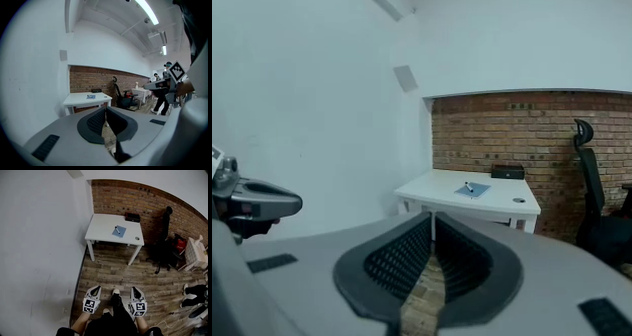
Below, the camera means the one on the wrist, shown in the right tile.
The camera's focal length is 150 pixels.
> please estimate depth for the spot at pixel [451, 55]
(A) 1015 mm
(B) 660 mm
(C) 1560 mm
(A) 1015 mm
> What's the as-the-crow-flies distance from the spot at pixel [428, 91] to the notebook at pixel [470, 190]?
(A) 861 mm
(B) 1446 mm
(A) 861 mm
> What's the straight distance from the spot at pixel [451, 55] over to the spot at pixel [502, 91]?
(A) 730 mm
(B) 1042 mm
(C) 1486 mm
(D) 512 mm
(D) 512 mm
> I'm trying to tell which is farther from the camera, the notebook at pixel [470, 190] or the spot at pixel [375, 132].
(A) the spot at pixel [375, 132]
(B) the notebook at pixel [470, 190]
(A) the spot at pixel [375, 132]
> Estimate the real-world distance between the spot at pixel [375, 132] and the spot at pixel [509, 99].
(A) 1068 mm
(B) 604 mm
(A) 1068 mm
